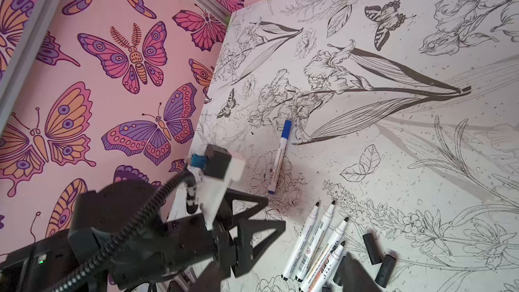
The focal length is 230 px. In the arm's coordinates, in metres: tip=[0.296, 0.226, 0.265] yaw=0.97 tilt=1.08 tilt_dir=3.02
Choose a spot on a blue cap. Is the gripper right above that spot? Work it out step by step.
Blue cap: pixel (286, 126)
Going straight down, the gripper lands at: (420, 261)
Gap right in the image: about -0.180 m
Gap up in the image: about 0.222 m
Image right, in the arm's axes = (cos(yaw), sin(yaw)) = (cos(0.97), sin(0.97)) = (0.565, 0.825)
Image up, in the arm's axes = (-sin(yaw), cos(yaw)) = (-0.825, 0.565)
Move = gap right * image right + gap up * image up = -0.180 * (0.565, 0.825) + 0.222 * (-0.825, 0.565) = (-0.285, -0.023) m
Goal = tip + move = (0.296, 0.226) + (-0.285, -0.023) = (0.011, 0.203) m
Distance to move = sqrt((-0.285)^2 + (-0.023)^2) = 0.286 m
Lined up (within 0.02 m)? 0.286 >= 0.02, so no
